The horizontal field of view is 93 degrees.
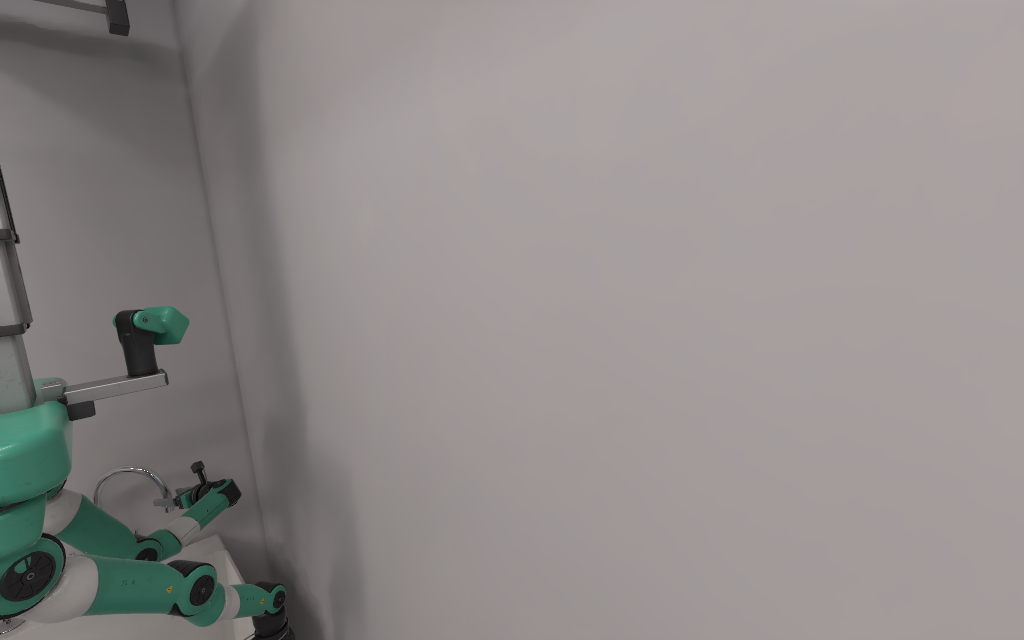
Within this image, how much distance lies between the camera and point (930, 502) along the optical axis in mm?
286

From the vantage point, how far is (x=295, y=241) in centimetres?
102.0

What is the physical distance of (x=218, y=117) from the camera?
1.31 metres

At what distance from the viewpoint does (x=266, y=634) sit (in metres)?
1.06

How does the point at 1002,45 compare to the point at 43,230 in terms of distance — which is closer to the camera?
the point at 1002,45

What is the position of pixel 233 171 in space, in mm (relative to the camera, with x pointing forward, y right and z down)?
(1288, -743, -396)

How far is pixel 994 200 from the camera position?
246 mm

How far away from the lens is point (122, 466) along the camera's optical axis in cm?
138.2

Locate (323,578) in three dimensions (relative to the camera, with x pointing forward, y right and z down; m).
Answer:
(1.283, -0.501, 0.687)

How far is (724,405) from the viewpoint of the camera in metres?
0.37

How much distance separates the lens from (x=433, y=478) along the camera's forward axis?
0.74 m

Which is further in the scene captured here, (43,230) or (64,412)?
(43,230)

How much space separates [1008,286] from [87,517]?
1.42m

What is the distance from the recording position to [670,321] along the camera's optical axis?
1.292 ft

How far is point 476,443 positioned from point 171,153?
1.49 metres

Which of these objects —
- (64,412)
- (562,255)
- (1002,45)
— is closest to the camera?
(1002,45)

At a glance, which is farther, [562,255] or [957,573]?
[562,255]

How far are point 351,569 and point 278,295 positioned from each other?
0.66 m

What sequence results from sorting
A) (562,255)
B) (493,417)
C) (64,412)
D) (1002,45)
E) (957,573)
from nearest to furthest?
(1002,45) → (957,573) → (562,255) → (493,417) → (64,412)

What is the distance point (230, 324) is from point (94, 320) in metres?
0.35

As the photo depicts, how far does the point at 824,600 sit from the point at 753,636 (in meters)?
0.08

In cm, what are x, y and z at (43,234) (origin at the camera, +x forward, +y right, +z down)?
(132.1, -128.2, -23.4)

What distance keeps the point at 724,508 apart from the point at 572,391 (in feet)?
0.56
